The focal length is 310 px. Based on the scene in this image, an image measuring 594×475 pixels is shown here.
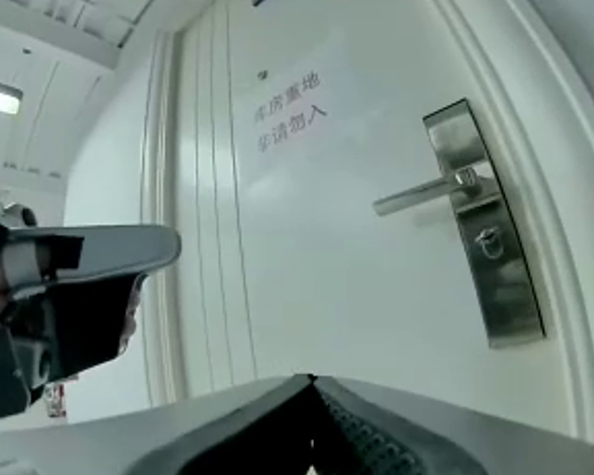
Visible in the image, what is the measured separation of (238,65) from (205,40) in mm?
305

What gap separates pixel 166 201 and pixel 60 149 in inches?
89.08

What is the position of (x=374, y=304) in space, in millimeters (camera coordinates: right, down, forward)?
(115, 101, 452)

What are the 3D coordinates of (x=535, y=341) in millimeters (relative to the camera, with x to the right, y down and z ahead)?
(280, 127, 303)

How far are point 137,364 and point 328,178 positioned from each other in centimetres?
76.8

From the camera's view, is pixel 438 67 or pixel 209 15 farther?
pixel 209 15

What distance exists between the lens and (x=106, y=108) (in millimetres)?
1480

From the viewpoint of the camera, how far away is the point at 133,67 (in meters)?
1.327

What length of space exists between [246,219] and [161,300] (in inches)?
13.71

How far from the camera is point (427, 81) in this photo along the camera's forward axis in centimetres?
43.4

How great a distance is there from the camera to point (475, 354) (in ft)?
1.145

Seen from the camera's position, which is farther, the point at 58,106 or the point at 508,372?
the point at 58,106

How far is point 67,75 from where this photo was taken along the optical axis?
65.11 inches

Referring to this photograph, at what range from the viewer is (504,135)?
329 mm

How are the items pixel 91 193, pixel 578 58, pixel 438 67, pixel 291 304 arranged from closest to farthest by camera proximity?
1. pixel 578 58
2. pixel 438 67
3. pixel 291 304
4. pixel 91 193

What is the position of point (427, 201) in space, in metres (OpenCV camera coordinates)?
(0.186, -0.051, 0.417)

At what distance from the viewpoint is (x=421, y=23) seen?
1.468 feet

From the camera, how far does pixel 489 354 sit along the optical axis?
0.337 m

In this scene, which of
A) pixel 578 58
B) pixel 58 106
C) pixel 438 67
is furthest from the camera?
pixel 58 106

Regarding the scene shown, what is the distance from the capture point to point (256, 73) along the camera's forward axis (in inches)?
28.50

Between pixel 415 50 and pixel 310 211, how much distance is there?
13.21 inches

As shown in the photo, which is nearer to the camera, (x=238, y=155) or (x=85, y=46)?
(x=238, y=155)

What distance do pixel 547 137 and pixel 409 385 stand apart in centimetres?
36.5
